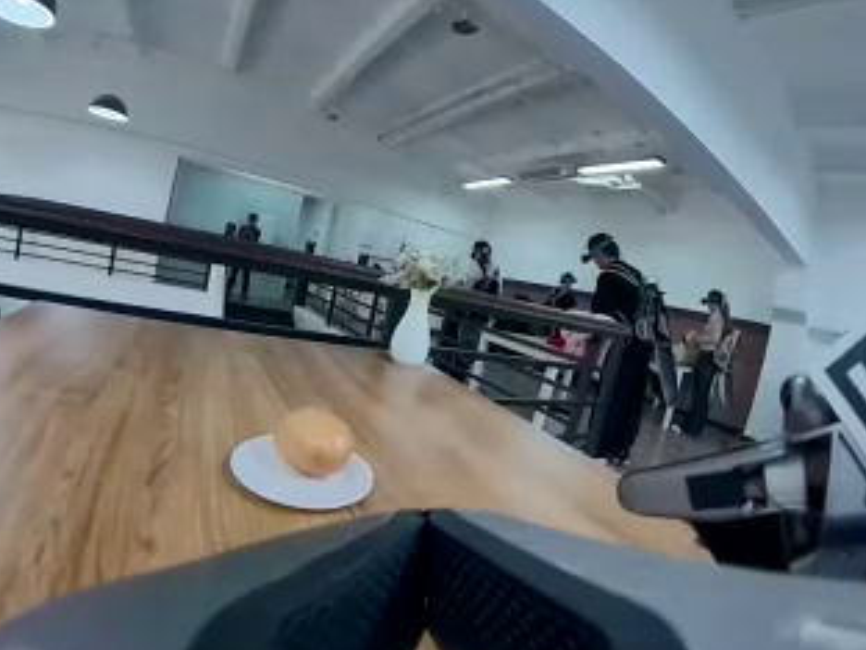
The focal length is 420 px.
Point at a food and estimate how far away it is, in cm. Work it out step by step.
Position in the image: (315, 443)
Edges: (287, 415), (340, 468)
Size in the image = sqrt((340 - 287)^2 + (468 - 415)^2) = 75 px
Physical size ≈ 7.9 cm
Distance = focal length * physical size / size in the image = 420 * 7.9 / 75 = 44.2 cm
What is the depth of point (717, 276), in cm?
435.1
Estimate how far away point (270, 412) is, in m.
0.574
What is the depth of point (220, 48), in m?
4.919
